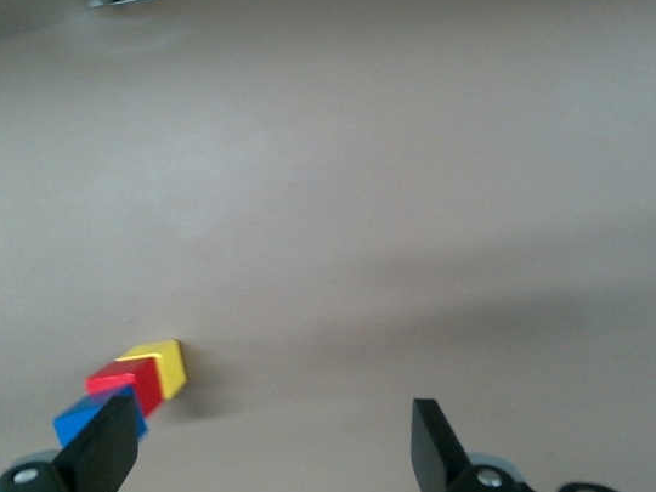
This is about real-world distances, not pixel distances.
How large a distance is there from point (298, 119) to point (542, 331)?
33.7 cm

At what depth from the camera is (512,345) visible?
0.50 meters

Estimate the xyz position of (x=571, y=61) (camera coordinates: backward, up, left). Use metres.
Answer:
(-0.470, 0.184, -0.242)

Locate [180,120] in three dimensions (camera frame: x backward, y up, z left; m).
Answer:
(-0.495, 0.134, 0.158)

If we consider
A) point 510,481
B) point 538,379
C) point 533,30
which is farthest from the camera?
point 538,379

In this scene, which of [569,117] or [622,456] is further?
[622,456]

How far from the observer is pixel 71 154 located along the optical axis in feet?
1.66

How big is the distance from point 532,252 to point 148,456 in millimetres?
481

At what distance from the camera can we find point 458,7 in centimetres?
47.1

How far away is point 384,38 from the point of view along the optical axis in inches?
18.79

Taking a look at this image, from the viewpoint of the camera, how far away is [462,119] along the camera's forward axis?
48.1 cm

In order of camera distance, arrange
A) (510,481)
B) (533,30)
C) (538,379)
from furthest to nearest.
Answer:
(538,379) → (533,30) → (510,481)

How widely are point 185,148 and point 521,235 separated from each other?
0.36m

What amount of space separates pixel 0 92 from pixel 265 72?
0.30 m

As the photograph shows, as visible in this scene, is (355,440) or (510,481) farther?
(355,440)

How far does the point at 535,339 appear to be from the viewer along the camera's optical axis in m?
0.50

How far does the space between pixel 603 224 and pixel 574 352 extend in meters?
0.14

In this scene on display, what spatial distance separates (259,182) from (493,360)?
0.31 m

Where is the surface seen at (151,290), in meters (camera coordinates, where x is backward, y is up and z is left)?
(-0.514, -0.050, 0.196)

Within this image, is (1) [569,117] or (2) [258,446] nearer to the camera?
(1) [569,117]

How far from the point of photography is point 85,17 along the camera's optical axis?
49.0 cm

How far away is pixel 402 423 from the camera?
20.28 inches

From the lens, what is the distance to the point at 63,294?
520 millimetres
